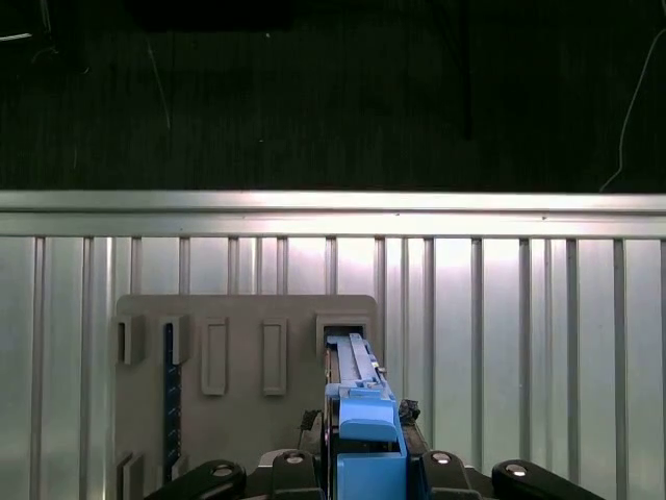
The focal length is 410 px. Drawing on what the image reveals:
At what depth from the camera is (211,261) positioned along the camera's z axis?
1.094ft

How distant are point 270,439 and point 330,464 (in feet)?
0.703

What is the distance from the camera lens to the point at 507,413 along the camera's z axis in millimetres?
333

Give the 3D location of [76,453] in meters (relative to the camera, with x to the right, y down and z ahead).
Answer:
(-0.207, 0.160, 0.327)

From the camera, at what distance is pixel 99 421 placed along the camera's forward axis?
0.328 metres

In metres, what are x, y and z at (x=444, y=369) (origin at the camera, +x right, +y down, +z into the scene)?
(0.091, 0.093, 0.334)

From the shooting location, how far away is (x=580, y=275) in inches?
13.27

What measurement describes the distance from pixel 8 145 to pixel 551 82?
1.556 meters

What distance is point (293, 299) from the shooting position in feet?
1.068

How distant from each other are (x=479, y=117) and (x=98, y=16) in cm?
112.0

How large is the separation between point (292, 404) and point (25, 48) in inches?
54.13

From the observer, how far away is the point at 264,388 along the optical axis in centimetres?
31.6

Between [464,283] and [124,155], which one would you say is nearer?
[464,283]

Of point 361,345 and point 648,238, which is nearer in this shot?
point 361,345

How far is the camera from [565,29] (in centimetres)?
118.0

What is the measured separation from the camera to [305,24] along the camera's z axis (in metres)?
1.168

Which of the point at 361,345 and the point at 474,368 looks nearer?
the point at 361,345

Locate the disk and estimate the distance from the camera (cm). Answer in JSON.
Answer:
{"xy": [364, 418], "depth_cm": 12.5}
